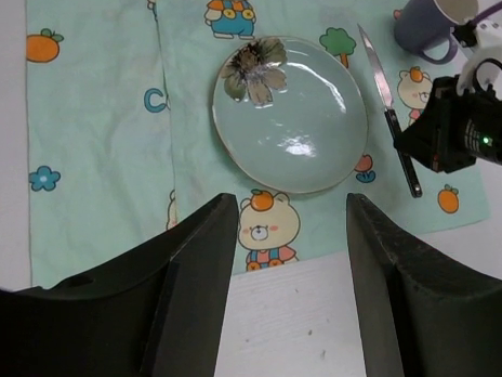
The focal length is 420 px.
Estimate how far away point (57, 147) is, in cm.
40.9
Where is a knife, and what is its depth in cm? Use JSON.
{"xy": [381, 80], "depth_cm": 58.7}
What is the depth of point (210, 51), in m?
0.50
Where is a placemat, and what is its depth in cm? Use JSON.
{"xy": [128, 46], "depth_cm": 46.3}
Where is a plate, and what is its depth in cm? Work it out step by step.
Position in the image: (287, 107)
Edge pixels: (253, 40), (326, 188)
Apparent size = sqrt((326 - 253)^2 + (188 - 40)^2) = 165 px
Actual size: about 19.8 cm
Depth = focal length * actual size / apparent size = 420 * 19.8 / 165 = 50.4 cm
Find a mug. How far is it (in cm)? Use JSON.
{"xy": [446, 2], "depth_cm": 58.2}
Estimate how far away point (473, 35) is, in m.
0.40
